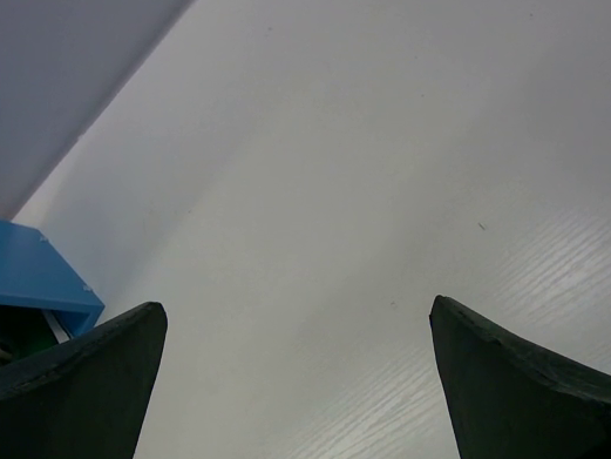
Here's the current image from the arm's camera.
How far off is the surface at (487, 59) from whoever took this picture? 14.9 in
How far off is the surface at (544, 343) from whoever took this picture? 12.0 in
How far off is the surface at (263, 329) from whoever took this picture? 16.5 in
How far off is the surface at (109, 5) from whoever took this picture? 22.0 in
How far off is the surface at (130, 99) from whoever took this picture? 24.0 in
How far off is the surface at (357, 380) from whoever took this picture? 14.3 in
